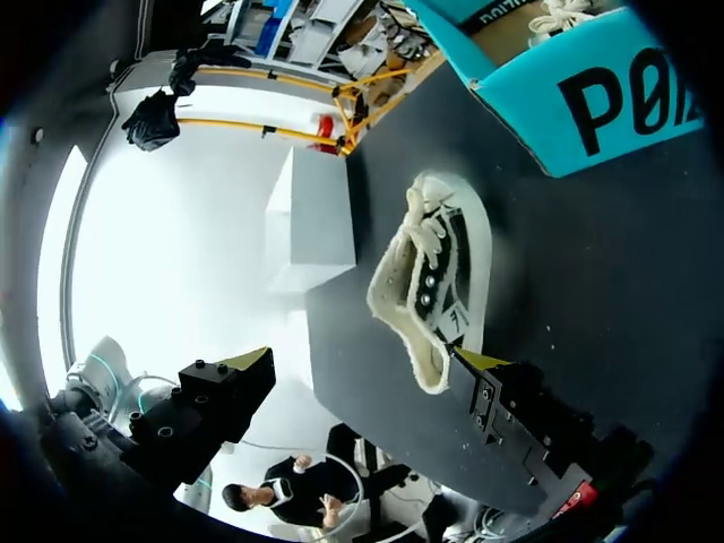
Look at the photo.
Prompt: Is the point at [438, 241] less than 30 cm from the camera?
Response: yep

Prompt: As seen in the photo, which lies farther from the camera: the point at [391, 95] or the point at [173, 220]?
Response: the point at [391, 95]

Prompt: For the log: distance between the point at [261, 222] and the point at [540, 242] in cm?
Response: approximately 175 cm

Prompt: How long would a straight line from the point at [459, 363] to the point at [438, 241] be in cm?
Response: approximately 16 cm

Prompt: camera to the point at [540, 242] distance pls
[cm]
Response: approximately 19 cm

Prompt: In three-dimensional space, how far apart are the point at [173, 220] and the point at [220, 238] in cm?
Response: approximately 41 cm

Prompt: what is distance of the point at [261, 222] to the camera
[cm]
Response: approximately 164 cm

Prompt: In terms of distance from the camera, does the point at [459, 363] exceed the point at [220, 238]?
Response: nope

